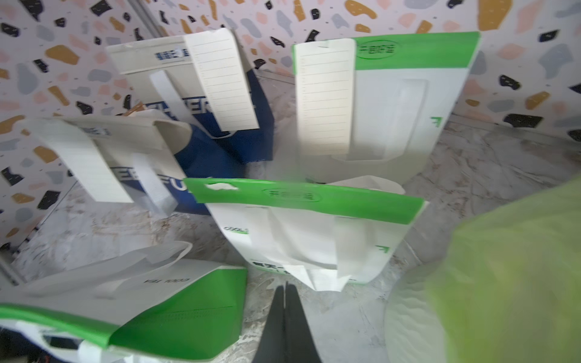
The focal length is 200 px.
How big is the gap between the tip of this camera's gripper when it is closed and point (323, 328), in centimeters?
31.7

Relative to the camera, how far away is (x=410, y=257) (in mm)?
363

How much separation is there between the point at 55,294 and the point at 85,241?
0.412m

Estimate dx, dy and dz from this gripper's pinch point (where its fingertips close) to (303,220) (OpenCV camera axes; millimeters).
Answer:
(15, -15, 93)

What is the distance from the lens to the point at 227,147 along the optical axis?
1.346 feet

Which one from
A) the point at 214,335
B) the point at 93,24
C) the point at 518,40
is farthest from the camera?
the point at 93,24

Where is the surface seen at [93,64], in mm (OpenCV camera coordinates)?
(-559, -311, 587)

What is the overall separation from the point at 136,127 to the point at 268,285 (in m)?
0.317

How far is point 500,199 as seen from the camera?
378 millimetres

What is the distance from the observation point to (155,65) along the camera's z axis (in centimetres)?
30.5

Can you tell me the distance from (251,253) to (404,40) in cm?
31.1

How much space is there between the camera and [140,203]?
34.6 cm

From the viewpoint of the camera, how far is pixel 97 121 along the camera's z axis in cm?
23.6

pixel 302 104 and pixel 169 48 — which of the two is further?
pixel 169 48

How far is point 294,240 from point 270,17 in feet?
1.666

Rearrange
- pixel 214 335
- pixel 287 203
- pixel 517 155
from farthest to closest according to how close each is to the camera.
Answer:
1. pixel 517 155
2. pixel 214 335
3. pixel 287 203

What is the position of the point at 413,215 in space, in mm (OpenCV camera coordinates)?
(95, 25, 152)

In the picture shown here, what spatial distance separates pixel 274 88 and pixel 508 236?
22.15 inches

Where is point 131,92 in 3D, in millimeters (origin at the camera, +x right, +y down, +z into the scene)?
(-531, -281, 695)

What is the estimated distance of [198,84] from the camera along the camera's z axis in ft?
1.063

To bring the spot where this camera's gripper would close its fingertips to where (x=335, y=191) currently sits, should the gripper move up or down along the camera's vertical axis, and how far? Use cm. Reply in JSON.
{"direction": "up", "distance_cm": 4.2}

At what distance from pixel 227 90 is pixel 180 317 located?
28.2 centimetres

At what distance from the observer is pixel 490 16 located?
32.2 centimetres

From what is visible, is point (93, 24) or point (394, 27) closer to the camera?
point (394, 27)

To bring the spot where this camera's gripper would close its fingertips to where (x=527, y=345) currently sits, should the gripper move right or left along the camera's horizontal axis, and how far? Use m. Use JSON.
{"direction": "right", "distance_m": 0.104}

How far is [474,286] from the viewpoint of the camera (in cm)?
12.0
